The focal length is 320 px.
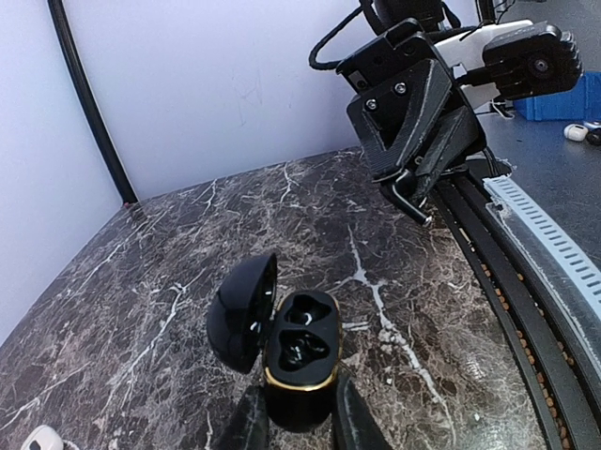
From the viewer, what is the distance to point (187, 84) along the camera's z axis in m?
0.696

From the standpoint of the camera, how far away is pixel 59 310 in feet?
1.376

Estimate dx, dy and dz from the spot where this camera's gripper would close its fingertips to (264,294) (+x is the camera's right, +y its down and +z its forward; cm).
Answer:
(-1.1, -3.2, 0.7)

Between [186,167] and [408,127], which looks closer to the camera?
[408,127]

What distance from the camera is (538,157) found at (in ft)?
1.344

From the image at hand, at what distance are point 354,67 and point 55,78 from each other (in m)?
0.819

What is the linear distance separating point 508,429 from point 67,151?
0.915 meters

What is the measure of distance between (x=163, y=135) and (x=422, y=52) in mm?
750

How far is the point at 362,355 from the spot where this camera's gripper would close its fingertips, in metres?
0.164

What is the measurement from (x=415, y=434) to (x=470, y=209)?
0.285 meters

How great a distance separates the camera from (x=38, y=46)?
538 millimetres

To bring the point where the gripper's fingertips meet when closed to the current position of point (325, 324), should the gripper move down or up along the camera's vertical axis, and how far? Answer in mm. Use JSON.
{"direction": "up", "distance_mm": 22}

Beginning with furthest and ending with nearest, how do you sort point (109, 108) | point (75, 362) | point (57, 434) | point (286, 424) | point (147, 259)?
1. point (109, 108)
2. point (147, 259)
3. point (75, 362)
4. point (57, 434)
5. point (286, 424)

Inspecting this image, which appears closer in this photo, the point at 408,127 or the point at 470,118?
the point at 408,127

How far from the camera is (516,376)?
0.175 metres

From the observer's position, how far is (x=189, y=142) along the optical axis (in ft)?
2.545

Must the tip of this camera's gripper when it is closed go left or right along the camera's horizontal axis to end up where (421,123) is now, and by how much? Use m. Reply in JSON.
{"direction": "right", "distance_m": 0.058}

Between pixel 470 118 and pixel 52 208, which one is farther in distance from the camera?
pixel 52 208

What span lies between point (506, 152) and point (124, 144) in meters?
0.901

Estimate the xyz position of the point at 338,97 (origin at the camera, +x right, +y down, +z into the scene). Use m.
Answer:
(0.103, -0.293, 0.685)

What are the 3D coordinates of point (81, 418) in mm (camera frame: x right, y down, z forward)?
(-212, 192, 233)

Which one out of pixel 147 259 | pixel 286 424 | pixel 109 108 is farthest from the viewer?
pixel 109 108

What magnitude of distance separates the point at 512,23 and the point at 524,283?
22.8 centimetres

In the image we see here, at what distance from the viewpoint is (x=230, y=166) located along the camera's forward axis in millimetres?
800

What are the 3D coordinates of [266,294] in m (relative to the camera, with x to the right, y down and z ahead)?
(-0.009, 0.022, 0.102)

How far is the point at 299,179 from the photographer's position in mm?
591

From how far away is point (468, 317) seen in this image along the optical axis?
236mm
